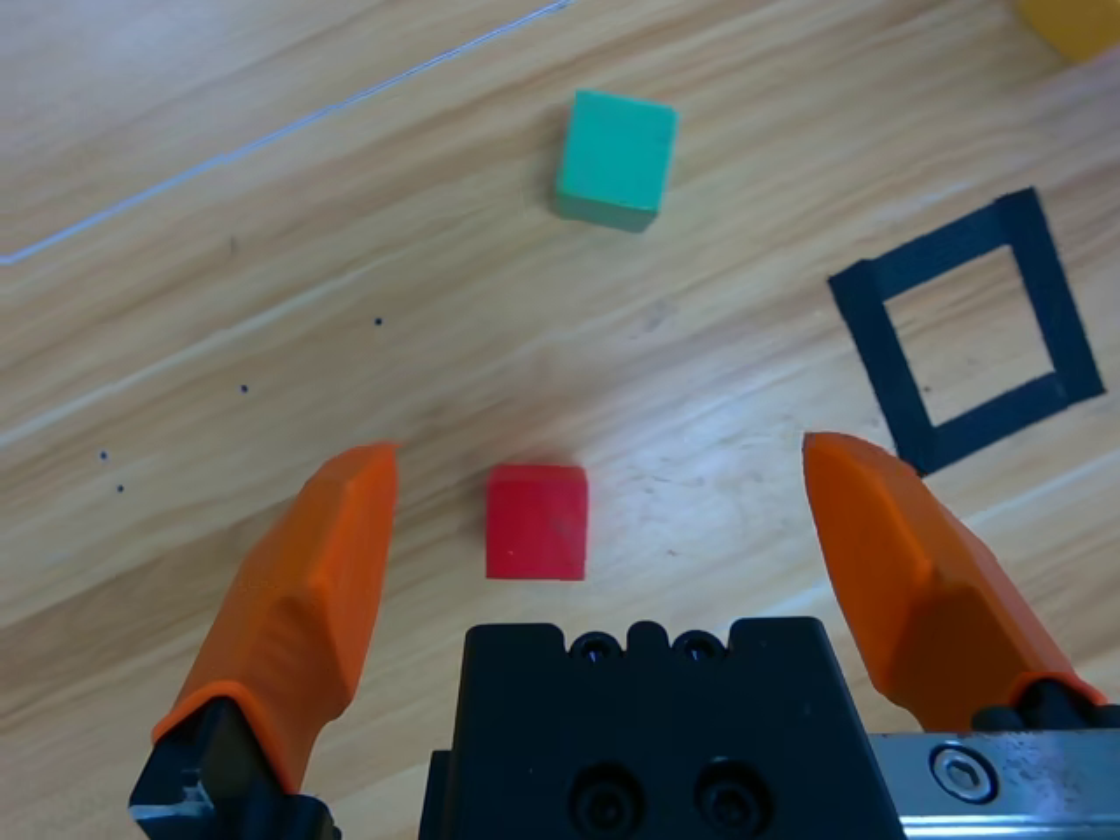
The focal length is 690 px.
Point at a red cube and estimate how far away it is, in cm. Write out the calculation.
Position in the image: (536, 520)
Edges: (485, 522), (587, 522)
Apparent size = 587 − 485 = 102 px
True size ≈ 3.9 cm
Depth = focal length × true size ÷ apparent size = 690 × 3.9 ÷ 102 = 26.4 cm
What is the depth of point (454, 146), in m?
0.296
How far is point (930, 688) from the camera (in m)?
0.100
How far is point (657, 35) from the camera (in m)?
0.294
